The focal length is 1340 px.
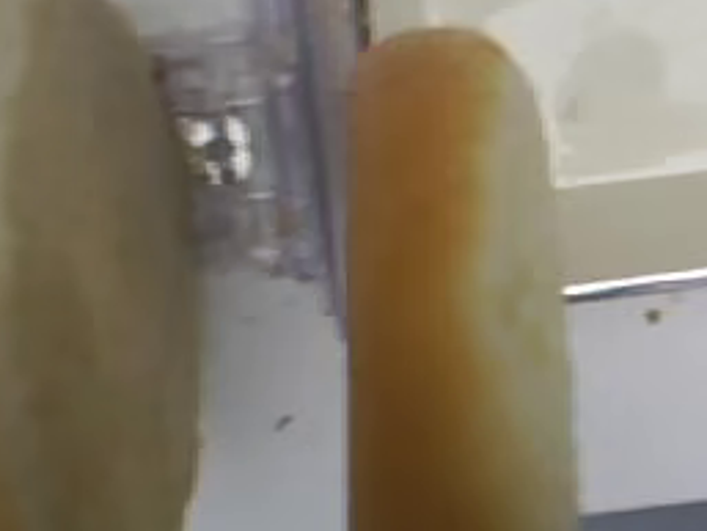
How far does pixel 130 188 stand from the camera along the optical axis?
0.614 feet

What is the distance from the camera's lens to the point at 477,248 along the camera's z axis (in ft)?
0.286

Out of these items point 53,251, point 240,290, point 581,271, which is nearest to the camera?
point 53,251

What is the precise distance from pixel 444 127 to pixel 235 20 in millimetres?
135

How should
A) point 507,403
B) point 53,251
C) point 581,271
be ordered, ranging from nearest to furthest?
point 507,403 → point 53,251 → point 581,271

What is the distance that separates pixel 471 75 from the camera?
3.86 inches

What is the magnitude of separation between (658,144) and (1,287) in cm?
12.8

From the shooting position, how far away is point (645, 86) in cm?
22.6

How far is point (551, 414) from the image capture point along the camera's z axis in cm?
8.7

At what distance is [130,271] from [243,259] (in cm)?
5.7

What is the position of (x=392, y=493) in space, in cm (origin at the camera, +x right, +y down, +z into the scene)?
(0.2, 1.4, 8.4)

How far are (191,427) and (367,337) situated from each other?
0.398ft

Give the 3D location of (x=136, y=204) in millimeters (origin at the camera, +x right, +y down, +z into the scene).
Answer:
(-29, -8, 187)

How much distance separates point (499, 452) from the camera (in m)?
0.083

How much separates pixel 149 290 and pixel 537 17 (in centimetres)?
8.0

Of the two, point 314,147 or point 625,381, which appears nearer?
point 314,147

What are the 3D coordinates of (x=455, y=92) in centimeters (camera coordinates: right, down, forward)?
(0.7, -1.2, 9.7)

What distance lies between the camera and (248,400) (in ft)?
0.823

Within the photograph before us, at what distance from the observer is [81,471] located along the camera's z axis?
0.503ft

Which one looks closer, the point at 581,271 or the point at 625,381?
the point at 581,271

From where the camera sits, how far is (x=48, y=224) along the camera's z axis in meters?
0.154

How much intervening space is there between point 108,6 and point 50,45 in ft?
0.098
